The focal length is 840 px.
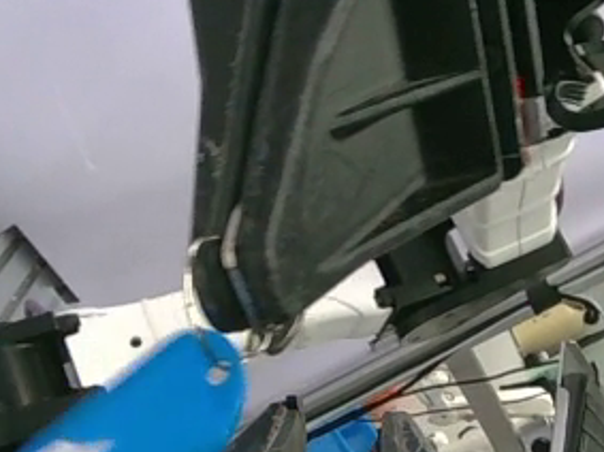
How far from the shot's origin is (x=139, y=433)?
0.114 m

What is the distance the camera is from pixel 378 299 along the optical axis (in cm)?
52.0

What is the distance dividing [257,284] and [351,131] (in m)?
0.042

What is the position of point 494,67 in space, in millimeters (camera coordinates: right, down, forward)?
(41, -33, 180)

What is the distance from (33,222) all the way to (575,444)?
514 mm

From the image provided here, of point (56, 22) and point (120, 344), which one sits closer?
point (120, 344)

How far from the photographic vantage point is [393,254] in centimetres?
53.2

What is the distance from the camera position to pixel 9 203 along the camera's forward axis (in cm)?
77.9

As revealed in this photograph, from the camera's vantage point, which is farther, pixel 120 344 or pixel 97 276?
pixel 97 276

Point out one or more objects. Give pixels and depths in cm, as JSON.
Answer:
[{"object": "tag", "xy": [116, 446], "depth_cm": 11.3}]

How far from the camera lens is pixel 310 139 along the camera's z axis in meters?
0.137

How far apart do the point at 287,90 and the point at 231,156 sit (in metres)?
0.014

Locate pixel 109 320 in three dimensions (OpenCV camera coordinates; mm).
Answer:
(-110, 55, 489)

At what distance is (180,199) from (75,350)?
1.009 ft

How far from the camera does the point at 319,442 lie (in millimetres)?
1061

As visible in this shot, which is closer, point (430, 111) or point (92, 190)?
point (430, 111)

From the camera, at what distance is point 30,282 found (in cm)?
77.9

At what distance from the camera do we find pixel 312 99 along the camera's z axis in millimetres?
139
